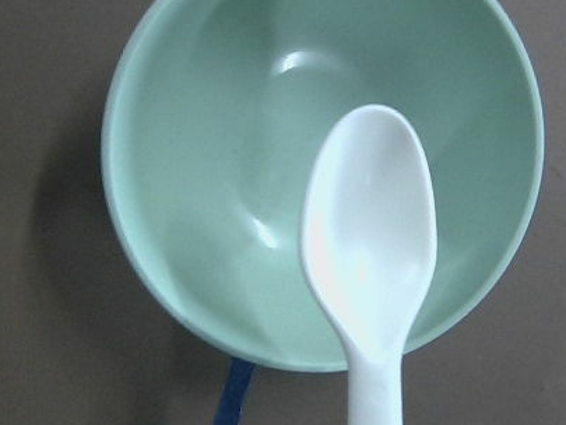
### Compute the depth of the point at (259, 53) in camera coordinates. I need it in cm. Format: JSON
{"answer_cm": 23}

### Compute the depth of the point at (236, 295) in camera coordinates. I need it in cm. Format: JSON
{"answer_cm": 23}

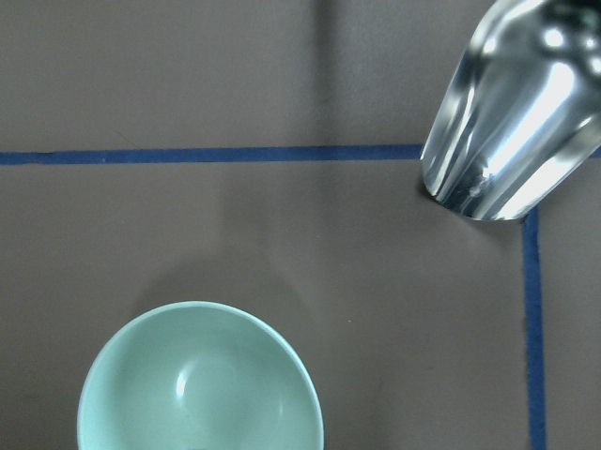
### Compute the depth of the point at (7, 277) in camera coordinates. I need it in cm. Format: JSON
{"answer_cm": 32}

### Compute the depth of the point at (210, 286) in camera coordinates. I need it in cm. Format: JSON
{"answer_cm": 30}

